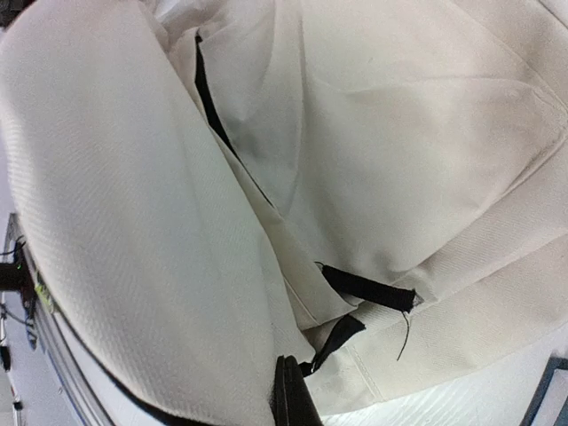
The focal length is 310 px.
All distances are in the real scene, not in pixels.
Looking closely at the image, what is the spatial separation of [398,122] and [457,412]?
178 mm

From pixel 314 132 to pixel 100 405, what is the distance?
0.433 metres

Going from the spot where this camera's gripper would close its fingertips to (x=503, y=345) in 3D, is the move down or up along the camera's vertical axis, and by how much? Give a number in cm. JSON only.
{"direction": "down", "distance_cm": 2.5}

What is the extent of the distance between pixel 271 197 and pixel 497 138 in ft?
0.442

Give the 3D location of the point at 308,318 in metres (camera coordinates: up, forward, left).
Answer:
(-0.057, 0.161, -0.017)

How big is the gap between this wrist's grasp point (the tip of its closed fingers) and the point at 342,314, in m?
0.073

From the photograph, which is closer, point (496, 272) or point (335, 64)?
point (496, 272)

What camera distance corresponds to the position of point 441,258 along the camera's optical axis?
14.6 centimetres

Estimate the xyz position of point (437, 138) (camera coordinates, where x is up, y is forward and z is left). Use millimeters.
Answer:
(39, 143, -84)

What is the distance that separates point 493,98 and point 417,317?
129 mm

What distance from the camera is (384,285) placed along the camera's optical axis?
5.91 inches

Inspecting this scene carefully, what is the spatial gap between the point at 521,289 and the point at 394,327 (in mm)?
80

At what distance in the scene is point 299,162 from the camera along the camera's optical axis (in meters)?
0.182

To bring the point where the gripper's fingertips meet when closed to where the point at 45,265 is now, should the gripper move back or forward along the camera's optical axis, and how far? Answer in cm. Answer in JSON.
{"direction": "back", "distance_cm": 5.1}

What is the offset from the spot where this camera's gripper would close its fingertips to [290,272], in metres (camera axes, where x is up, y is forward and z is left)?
(0.019, 0.071, -0.005)

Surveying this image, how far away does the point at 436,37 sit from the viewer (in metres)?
0.144

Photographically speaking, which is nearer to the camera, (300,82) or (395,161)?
(395,161)

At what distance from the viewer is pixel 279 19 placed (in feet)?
0.616

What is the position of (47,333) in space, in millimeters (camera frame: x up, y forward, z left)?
(-211, 406, 407)

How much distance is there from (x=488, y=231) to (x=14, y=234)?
87.5 centimetres

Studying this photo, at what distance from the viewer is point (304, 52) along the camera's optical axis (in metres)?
0.180

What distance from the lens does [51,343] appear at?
39.3 cm

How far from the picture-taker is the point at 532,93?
118mm

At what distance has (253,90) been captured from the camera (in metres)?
0.197

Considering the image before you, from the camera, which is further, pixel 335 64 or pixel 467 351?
pixel 335 64
